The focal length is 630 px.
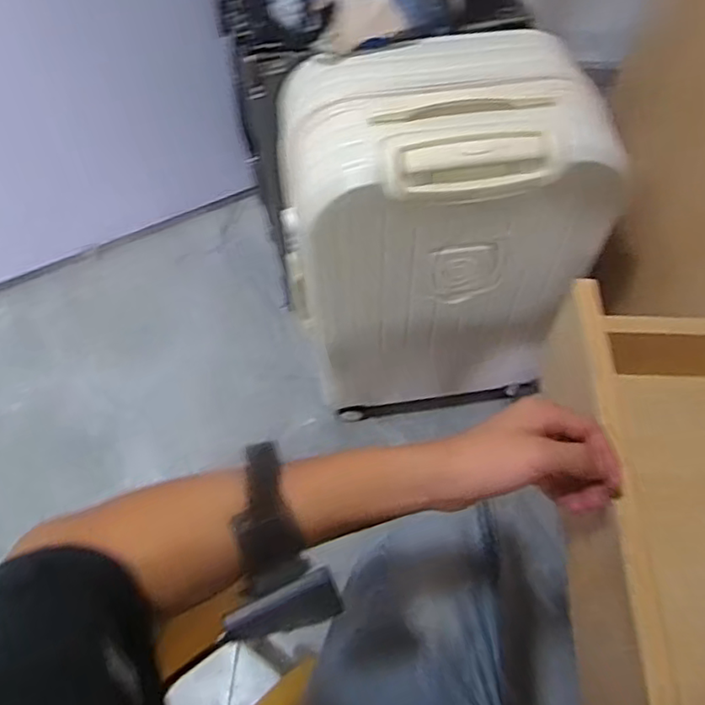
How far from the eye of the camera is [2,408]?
1.268 metres

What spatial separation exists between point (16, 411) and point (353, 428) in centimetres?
66.3

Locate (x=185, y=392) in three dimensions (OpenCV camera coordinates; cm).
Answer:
(-34.0, 7.8, 129.9)

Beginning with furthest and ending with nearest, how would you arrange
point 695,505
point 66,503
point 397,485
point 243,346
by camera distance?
point 243,346, point 66,503, point 695,505, point 397,485

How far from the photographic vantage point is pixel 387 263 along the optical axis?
0.824 metres

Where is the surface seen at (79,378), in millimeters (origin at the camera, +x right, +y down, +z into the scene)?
(-553, 50, 1293)

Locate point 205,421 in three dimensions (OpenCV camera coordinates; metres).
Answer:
(-0.290, 0.134, 1.267)

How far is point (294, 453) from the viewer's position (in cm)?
124.5

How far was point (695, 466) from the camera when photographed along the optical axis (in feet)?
1.837

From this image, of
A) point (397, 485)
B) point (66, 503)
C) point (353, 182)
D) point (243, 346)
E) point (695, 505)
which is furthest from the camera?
point (243, 346)

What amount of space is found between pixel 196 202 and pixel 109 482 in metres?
0.654

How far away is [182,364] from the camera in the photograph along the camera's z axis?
1.325m

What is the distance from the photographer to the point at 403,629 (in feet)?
1.948

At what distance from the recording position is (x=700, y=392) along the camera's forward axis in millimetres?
587

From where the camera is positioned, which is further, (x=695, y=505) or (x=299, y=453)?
(x=299, y=453)

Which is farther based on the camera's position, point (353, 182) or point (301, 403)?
point (301, 403)

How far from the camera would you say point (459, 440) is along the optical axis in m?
0.408

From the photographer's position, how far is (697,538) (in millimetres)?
533

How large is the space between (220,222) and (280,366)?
416 mm

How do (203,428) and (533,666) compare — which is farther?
(203,428)

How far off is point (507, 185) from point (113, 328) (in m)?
0.956

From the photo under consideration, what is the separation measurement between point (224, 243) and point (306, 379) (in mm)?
410

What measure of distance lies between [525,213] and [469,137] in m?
0.129
